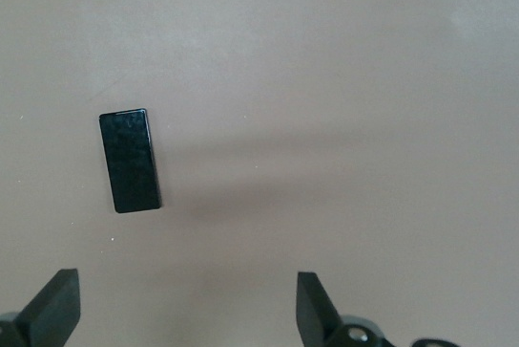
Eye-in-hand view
left or right the slim black phone seen at column 129, row 160	left
TCP to the slim black phone seen at column 129, row 160 along tool axis	405 mm
